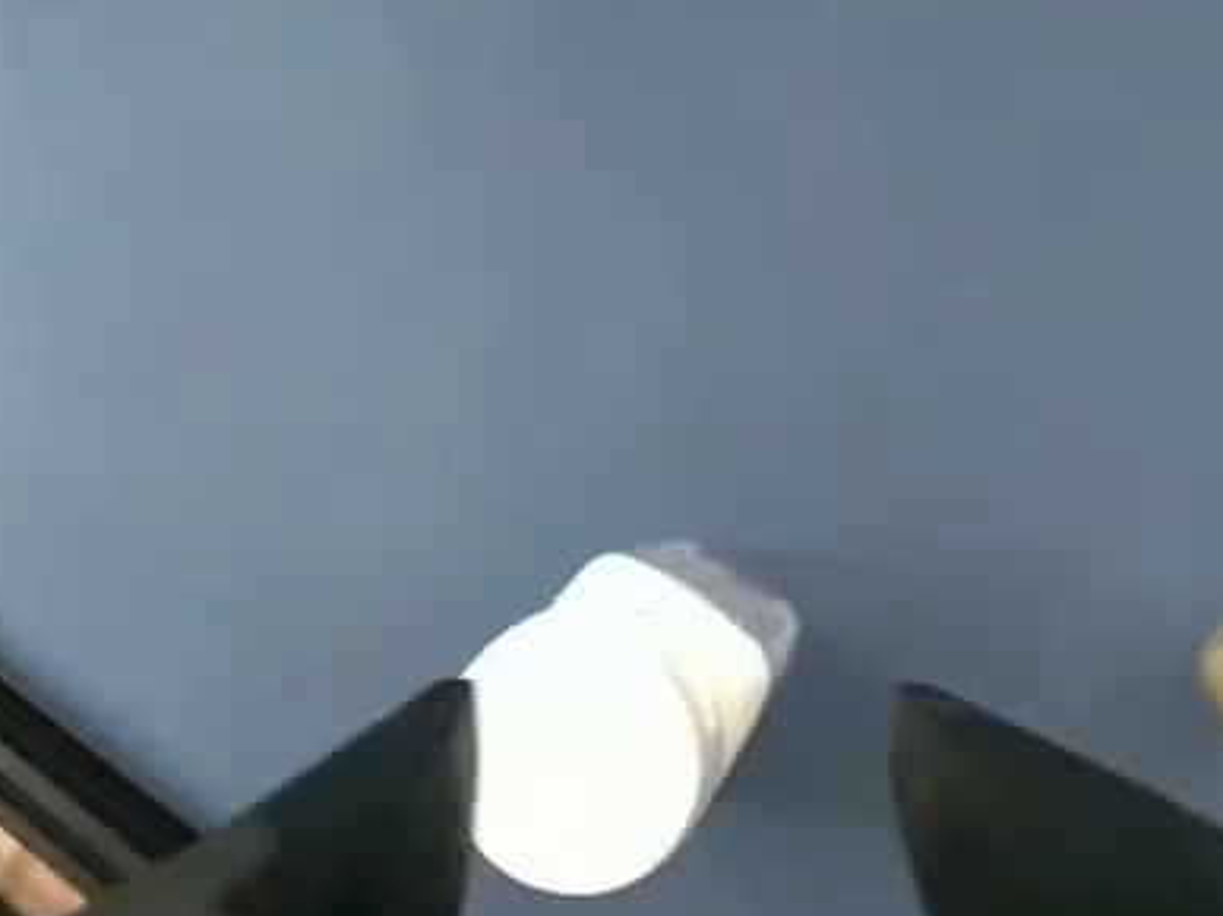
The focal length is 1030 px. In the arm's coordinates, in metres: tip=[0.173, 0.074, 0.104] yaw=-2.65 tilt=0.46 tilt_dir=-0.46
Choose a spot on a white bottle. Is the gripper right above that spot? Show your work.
White bottle: at (624, 683)
Going straight down, the gripper lands at: (750, 676)
Offset right in the picture ≈ -0.012 m
Offset up in the picture ≈ 0.002 m
Picture right, in the arm's axes = (cos(yaw), sin(yaw)) = (cos(-2.65), sin(-2.65)) = (-0.882, -0.472)
Picture up, in the arm's axes = (-sin(yaw), cos(yaw)) = (0.472, -0.882)
Move = offset right × picture right + offset up × picture up = -0.012 × (-0.882, -0.472) + 0.002 × (0.472, -0.882) = (0.012, 0.004) m
New position = tip + move = (0.173, 0.074) + (0.012, 0.004) = (0.185, 0.078) m
Distance to move = √(0.012² + 0.004²) = 0.013 m
Lined up (within 0.02 m)? 0.013 < 0.02, so yes
